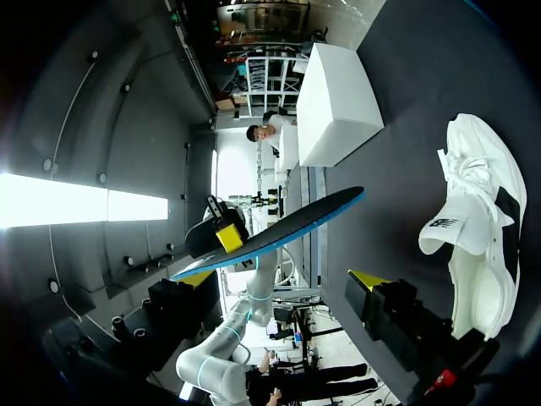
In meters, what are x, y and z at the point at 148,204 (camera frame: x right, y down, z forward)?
(-1.614, -0.047, 1.683)

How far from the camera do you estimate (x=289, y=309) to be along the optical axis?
2044mm

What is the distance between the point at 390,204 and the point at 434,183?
0.14 m

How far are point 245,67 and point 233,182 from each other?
2.94 m

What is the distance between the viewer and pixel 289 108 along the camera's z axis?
4381 millimetres

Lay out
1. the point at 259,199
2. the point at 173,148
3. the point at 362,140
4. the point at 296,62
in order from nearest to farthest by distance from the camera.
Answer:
the point at 362,140 < the point at 259,199 < the point at 296,62 < the point at 173,148

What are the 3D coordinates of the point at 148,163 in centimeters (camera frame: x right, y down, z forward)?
(-270.3, -89.3, 273.3)

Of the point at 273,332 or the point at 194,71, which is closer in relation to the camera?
the point at 194,71

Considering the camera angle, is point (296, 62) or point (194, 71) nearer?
point (296, 62)

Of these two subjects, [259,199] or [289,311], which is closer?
[259,199]

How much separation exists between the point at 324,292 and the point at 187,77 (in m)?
4.25

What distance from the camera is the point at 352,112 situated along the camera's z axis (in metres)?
0.34

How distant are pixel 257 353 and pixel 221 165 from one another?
602.8cm

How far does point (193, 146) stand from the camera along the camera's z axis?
455.8 centimetres

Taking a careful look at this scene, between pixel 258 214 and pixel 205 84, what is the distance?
3.69 meters

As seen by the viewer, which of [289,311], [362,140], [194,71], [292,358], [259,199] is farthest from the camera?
[292,358]

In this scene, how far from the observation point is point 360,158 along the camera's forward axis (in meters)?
0.49

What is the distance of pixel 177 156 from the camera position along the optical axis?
3951mm

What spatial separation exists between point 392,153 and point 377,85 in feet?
0.64

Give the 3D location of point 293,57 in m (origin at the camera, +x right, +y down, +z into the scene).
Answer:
(0.187, -2.652, 2.305)

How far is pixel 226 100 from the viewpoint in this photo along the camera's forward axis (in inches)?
150.23

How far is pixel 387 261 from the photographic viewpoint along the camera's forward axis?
36.5 cm

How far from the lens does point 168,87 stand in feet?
8.44
